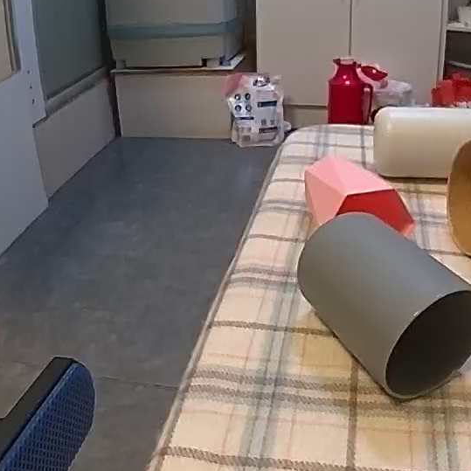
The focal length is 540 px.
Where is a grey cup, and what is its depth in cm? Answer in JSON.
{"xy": [391, 308], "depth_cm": 26.2}
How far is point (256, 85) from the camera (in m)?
1.932
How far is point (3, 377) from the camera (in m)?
0.922
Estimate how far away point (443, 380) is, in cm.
29.1
